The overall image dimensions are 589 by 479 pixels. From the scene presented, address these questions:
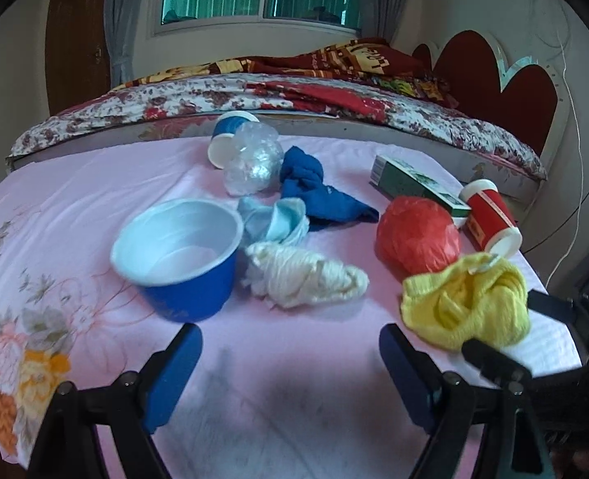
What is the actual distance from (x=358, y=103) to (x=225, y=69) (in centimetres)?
89.0

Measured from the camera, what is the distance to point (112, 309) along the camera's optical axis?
147mm

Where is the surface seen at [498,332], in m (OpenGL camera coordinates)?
(0.140, -0.059, -0.121)

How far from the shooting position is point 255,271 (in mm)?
156

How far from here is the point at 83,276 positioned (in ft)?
0.535

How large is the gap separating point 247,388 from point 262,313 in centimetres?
5.3

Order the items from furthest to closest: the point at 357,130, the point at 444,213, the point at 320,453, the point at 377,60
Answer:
the point at 377,60 > the point at 357,130 > the point at 444,213 > the point at 320,453

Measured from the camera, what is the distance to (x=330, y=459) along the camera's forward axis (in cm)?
9.3

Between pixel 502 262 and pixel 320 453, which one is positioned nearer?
pixel 320 453

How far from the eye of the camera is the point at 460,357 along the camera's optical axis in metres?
0.140

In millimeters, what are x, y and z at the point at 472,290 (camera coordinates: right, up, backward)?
(131, -34, -147)

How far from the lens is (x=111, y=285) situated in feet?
0.533

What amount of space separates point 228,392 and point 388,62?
1479 mm

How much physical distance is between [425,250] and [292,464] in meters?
0.162

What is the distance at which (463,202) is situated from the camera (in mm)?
243

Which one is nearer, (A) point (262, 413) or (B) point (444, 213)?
(A) point (262, 413)

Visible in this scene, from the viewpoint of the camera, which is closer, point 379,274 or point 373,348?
point 373,348

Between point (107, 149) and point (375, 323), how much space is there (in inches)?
22.00

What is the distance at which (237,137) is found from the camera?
0.855 ft

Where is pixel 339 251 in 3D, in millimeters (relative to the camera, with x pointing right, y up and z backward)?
(39, -10, -217)

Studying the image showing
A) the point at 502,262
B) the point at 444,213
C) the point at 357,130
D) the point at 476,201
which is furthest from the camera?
the point at 357,130

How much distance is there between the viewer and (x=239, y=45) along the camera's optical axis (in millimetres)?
1403

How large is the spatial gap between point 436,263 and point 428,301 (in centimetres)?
2.8
